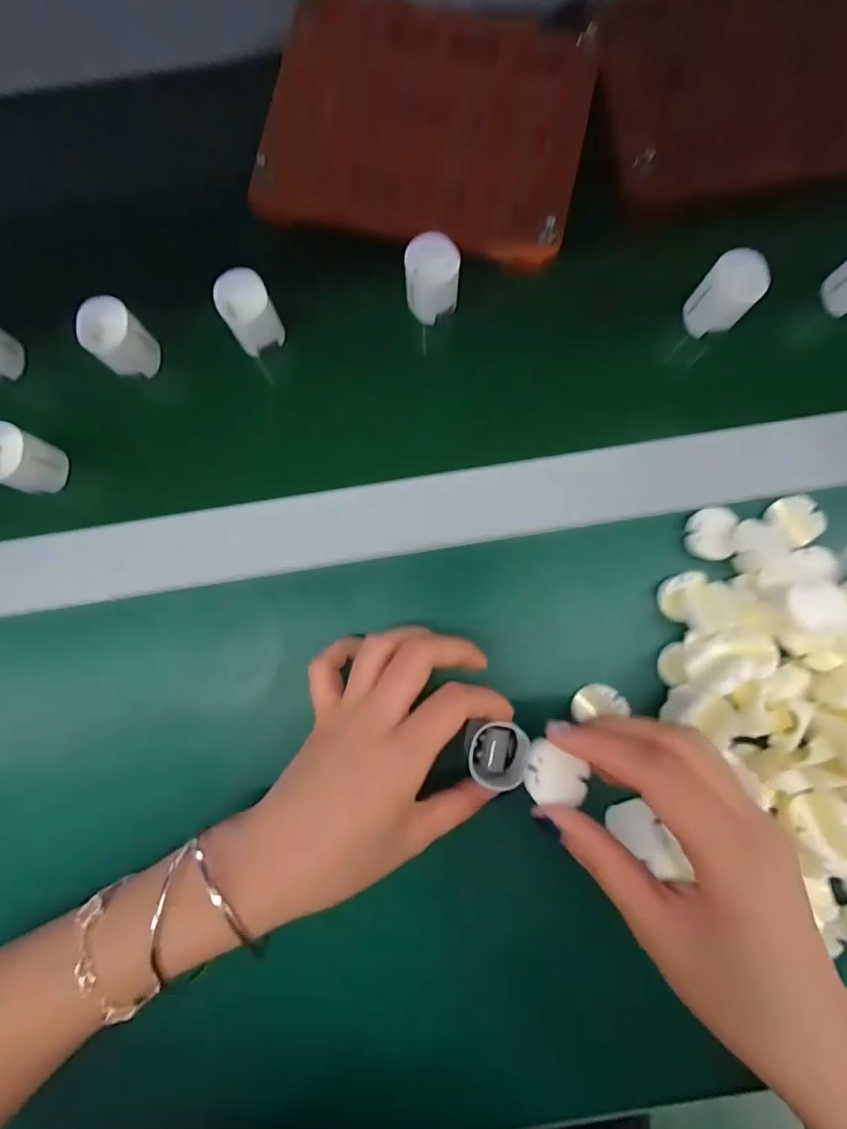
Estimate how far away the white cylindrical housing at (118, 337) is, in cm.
28.9
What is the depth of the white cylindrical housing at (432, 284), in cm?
29.1
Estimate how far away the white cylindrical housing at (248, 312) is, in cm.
29.1
